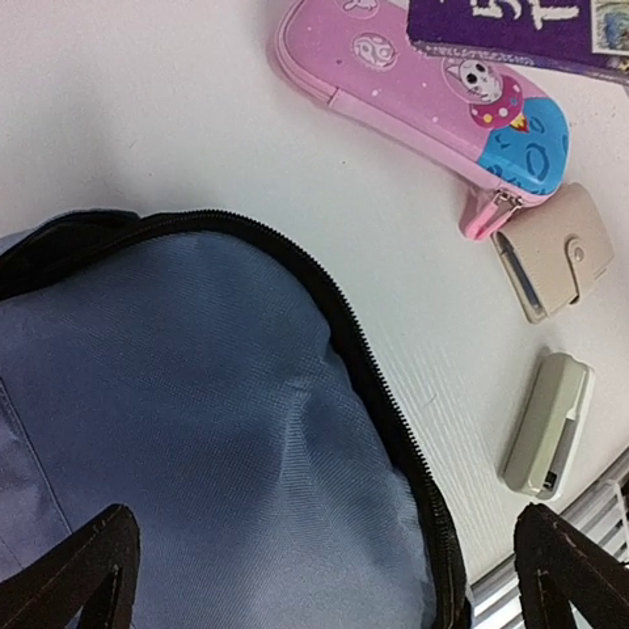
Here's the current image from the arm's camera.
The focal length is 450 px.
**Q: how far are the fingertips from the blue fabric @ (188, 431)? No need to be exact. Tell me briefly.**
Looks like 3 inches.

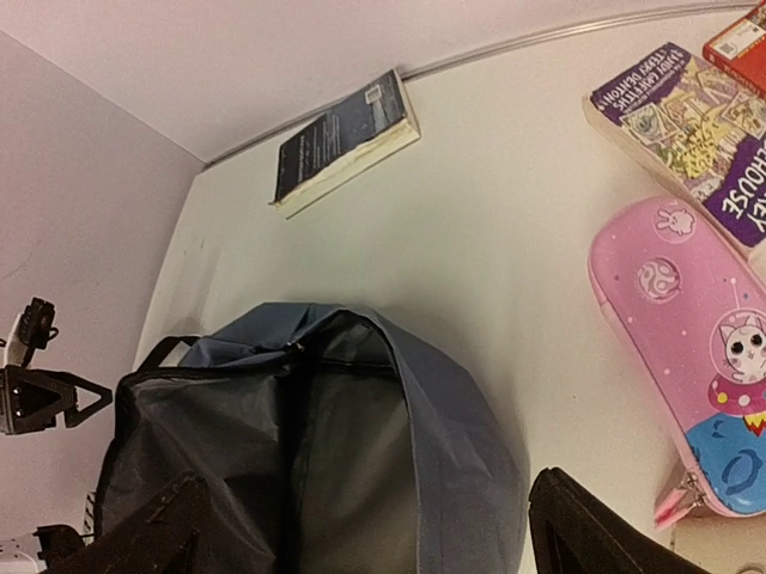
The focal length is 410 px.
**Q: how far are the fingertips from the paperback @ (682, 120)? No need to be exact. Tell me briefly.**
Looks like 14 inches.

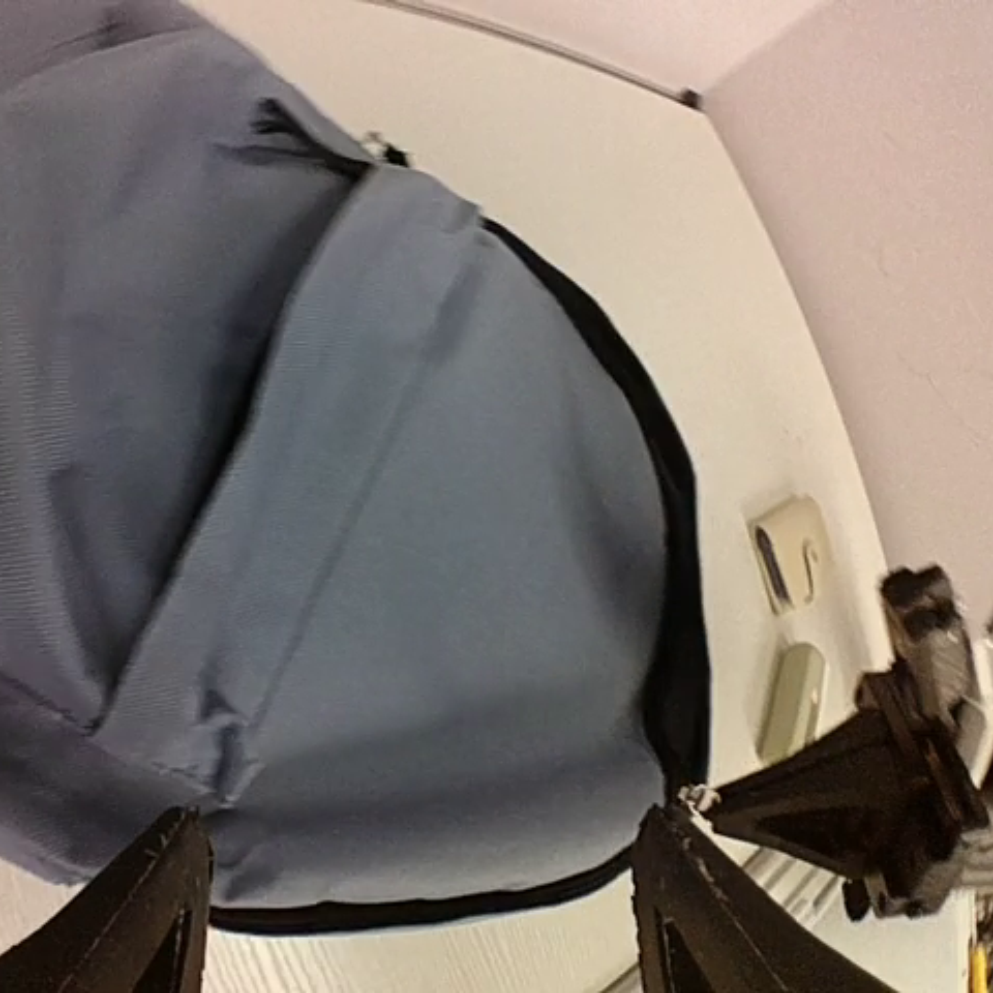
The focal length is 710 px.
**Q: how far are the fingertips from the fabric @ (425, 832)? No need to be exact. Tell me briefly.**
Looks like 5 inches.

